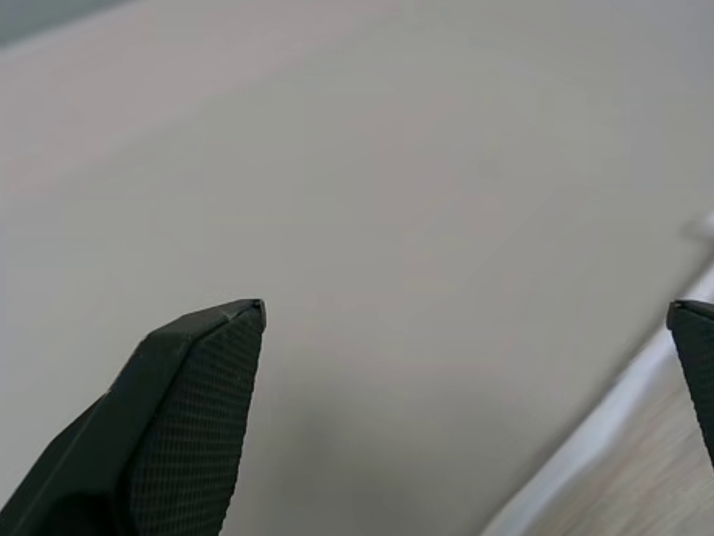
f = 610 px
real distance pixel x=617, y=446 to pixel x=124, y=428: 6.9 inches
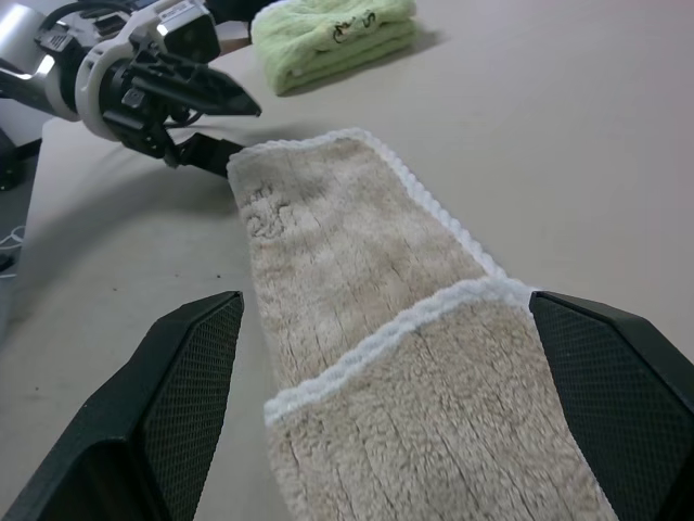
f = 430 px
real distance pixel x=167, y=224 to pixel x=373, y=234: 6.3 inches
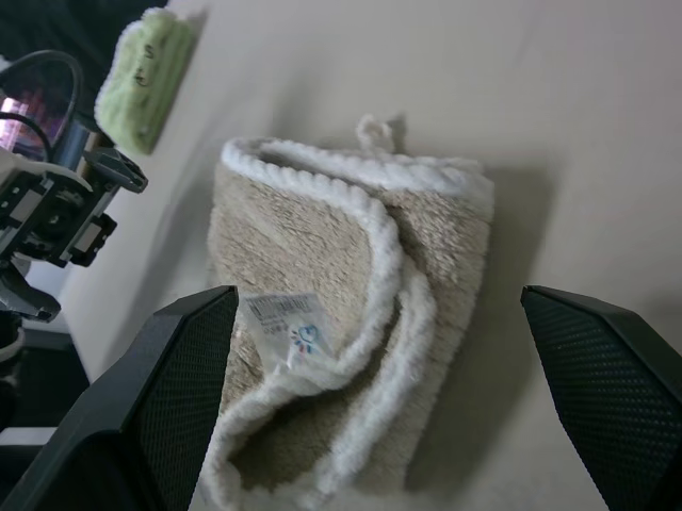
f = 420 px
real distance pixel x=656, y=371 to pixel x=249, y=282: 6.2 inches
